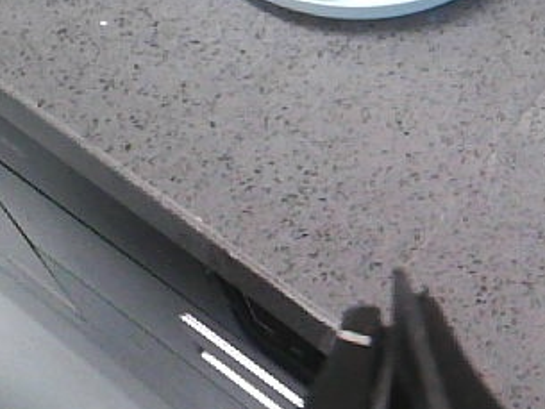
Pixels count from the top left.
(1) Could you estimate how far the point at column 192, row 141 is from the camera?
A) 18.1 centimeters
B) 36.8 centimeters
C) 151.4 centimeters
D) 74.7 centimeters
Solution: B
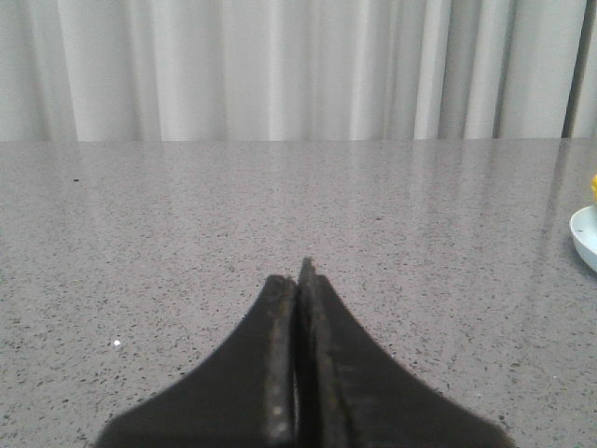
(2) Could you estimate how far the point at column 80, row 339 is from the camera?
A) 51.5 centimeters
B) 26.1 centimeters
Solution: B
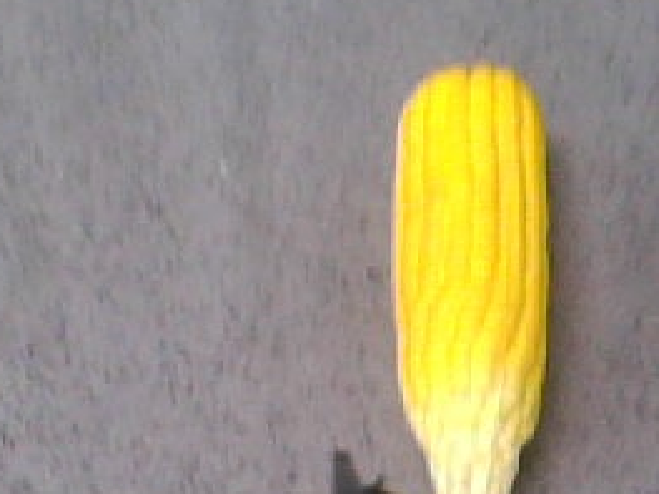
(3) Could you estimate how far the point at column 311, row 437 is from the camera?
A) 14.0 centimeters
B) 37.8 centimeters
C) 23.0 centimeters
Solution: B
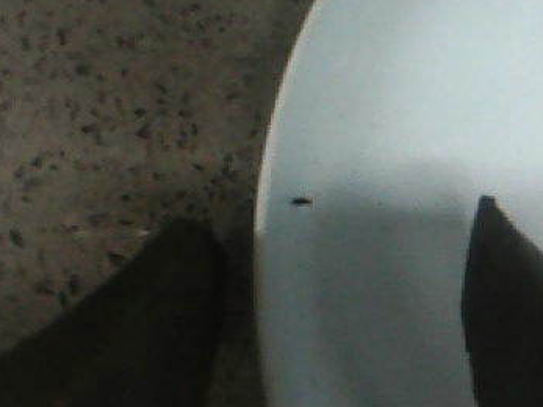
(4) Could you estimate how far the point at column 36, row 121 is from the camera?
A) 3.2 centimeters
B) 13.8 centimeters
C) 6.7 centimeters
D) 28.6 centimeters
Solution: B
